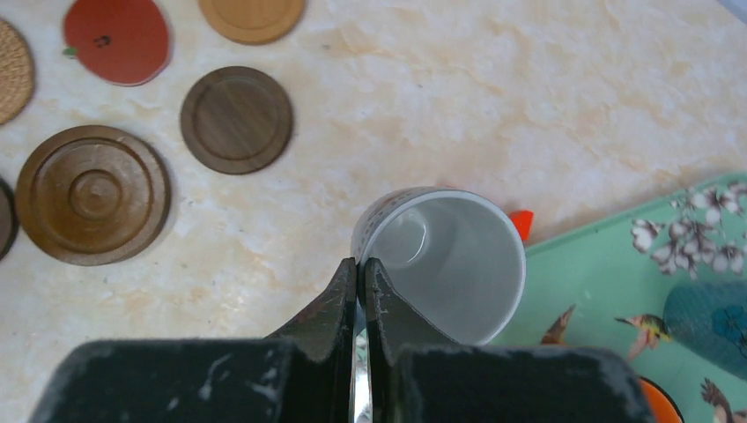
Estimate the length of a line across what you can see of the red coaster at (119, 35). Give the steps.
Actual size ~ 8.2 cm
Opposite edges: (65, 43), (170, 43)
Size in the image = 170 - 65 = 105 px
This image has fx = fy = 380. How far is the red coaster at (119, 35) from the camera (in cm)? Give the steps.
Depth = focal length * actual size / size in the image = 380 * 8.2 / 105 = 29.7 cm
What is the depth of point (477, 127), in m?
0.334
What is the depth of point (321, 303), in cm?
9.7
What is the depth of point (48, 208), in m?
0.290
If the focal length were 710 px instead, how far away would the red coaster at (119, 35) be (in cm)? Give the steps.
Depth = focal length * actual size / size in the image = 710 * 8.2 / 105 = 55.4 cm
